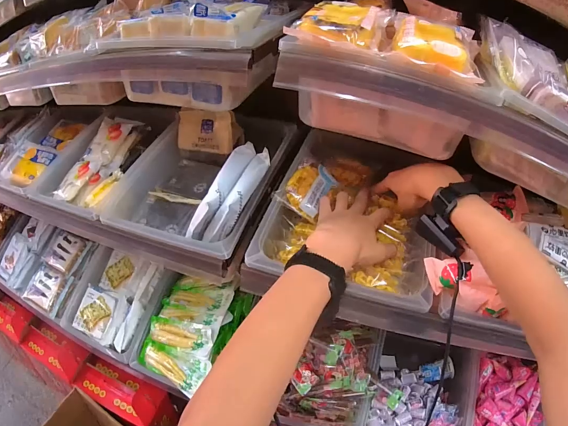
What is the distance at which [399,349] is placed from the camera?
0.70 metres

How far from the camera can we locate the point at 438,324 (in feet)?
1.16

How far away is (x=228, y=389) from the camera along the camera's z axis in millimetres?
200

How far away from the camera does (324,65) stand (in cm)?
32.4

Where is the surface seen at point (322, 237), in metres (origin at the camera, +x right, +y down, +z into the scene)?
(0.042, 0.027, 0.354)

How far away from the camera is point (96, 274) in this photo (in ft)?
2.56

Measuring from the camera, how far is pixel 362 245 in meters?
0.38

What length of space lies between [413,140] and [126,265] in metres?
0.76

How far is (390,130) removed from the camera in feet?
1.22

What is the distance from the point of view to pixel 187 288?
736 mm

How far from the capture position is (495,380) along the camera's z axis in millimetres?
536

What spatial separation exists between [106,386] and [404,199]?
35.58 inches

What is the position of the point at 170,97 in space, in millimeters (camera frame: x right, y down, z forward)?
(-166, -166, 424)

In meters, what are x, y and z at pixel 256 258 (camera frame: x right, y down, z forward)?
(-0.035, 0.058, 0.411)

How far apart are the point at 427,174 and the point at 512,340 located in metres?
0.26
